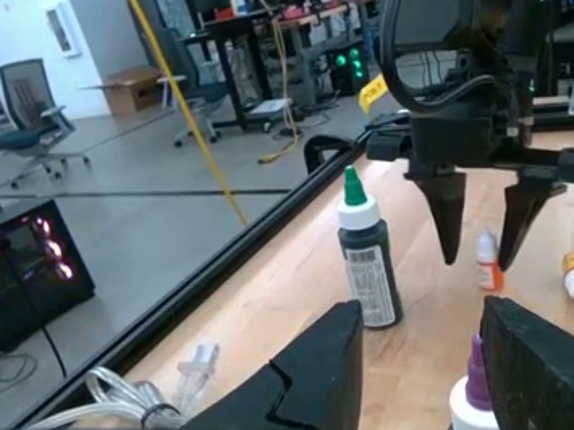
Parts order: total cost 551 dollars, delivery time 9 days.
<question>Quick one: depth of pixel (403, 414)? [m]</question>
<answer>0.3 m</answer>
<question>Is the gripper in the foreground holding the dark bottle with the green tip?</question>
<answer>No, the dark bottle with the green tip is standing on the table and is not in the foreground gripper's grasp.</answer>
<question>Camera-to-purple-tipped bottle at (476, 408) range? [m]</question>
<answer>0.2 m</answer>
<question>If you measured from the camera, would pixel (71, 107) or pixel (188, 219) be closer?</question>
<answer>Pixel (188, 219)</answer>
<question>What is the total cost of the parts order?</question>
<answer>The total cost of the parts order is 551 dollars.</answer>
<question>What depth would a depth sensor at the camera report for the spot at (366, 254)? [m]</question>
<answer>0.4 m</answer>
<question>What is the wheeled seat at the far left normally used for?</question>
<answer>It is normally used for sitting on, such as at a desk.</answer>
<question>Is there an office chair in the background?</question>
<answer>Yes, there is an office chair in the background.</answer>
